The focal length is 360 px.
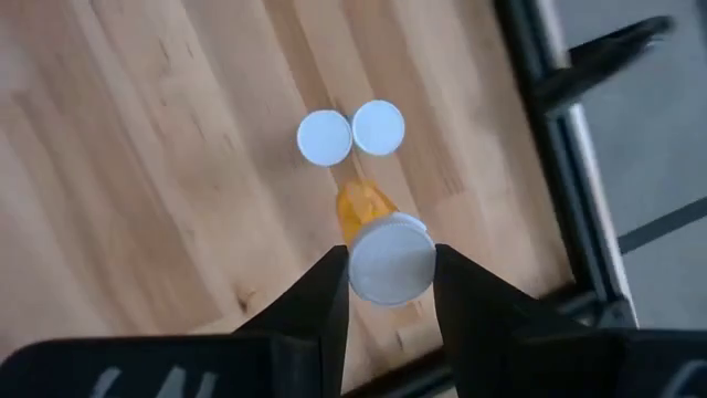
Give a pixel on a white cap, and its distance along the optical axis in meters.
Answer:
(389,262), 0.101 meters

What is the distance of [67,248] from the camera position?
213 mm

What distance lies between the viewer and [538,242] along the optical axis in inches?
10.74

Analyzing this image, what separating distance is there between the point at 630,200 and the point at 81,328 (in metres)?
0.39

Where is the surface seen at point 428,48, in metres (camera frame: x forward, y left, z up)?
(0.239, -0.046, 0.101)

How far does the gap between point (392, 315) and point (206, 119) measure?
0.18m

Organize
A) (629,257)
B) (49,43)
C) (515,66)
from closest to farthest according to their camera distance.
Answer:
(49,43) < (515,66) < (629,257)

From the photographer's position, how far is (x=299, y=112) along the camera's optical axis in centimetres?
22.9

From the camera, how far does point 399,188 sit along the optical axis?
24.8 centimetres

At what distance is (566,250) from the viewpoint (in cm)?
27.3

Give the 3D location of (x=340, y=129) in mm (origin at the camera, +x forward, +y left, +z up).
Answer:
(172, 9, 33)

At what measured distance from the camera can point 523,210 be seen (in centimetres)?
26.7

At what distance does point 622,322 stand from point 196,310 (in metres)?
0.31

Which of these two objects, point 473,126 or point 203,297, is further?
point 473,126

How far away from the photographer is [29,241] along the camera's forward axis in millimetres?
209

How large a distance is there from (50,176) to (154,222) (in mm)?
62

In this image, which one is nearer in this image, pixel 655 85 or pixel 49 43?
pixel 49 43

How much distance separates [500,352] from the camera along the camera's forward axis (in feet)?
0.20
